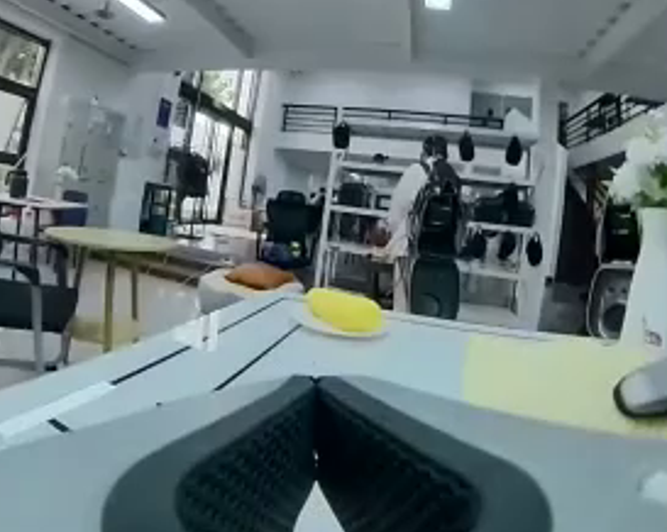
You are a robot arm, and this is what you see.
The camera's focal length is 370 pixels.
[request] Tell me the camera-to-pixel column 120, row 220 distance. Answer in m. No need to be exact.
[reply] Pixel column 120, row 220 lies at roughly 4.3 metres from the camera.
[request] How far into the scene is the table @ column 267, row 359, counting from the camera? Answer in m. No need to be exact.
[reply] The table @ column 267, row 359 is at a depth of 0.4 metres.
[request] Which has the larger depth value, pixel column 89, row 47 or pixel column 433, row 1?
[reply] Looking at pixel column 89, row 47 and pixel column 433, row 1, the one further back is pixel column 89, row 47.
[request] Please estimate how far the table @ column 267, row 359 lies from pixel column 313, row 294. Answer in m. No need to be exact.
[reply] The 3D distance between the table @ column 267, row 359 and pixel column 313, row 294 comes to 0.2 metres.
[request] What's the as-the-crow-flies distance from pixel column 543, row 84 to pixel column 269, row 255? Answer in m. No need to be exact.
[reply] The distance of pixel column 543, row 84 from pixel column 269, row 255 is about 3.3 metres.
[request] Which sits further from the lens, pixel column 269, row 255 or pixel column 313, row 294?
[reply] Out of pixel column 313, row 294 and pixel column 269, row 255, the one further from the camera is pixel column 269, row 255.
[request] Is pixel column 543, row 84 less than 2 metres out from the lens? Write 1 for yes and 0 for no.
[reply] 0
